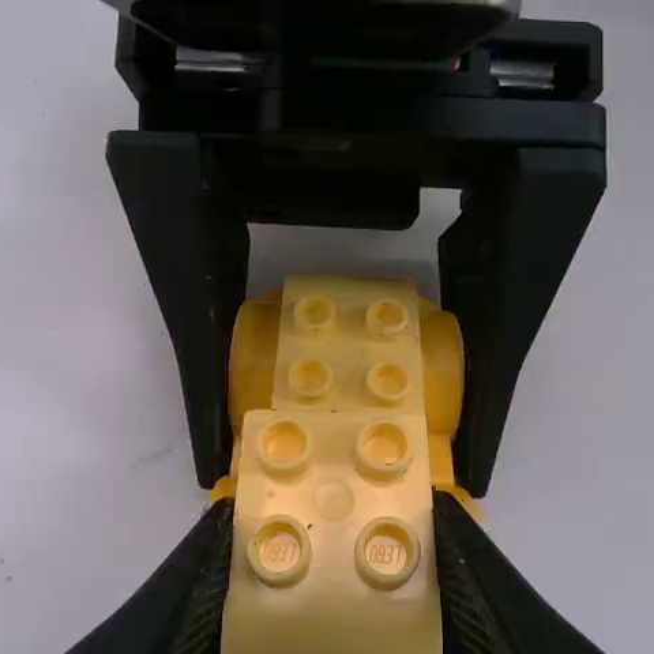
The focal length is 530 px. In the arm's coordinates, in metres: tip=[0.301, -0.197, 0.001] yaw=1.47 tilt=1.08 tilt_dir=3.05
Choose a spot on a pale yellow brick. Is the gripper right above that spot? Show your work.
Pale yellow brick: at (334, 600)
Going straight down, the gripper lands at: (334, 525)
Gap right in the image ≈ 0.000 m
Gap up in the image ≈ -0.014 m
Image right, in the arm's axes = (cos(yaw), sin(yaw)) = (cos(1.47), sin(1.47)) = (0.101, 0.995)
Image up, in the arm's axes = (-sin(yaw), cos(yaw)) = (-0.995, 0.101)
Move = gap right × image right + gap up × image up = 0.000 × (0.101, 0.995) + (-0.014) × (-0.995, 0.101) = (0.014, -0.001) m
New position = tip + move = (0.301, -0.197) + (0.014, -0.001) = (0.315, -0.198) m
Distance to move = √(0.014² + (-0.001)²) = 0.014 m
Lined up (within 0.02 m)? 0.014 < 0.02, so yes
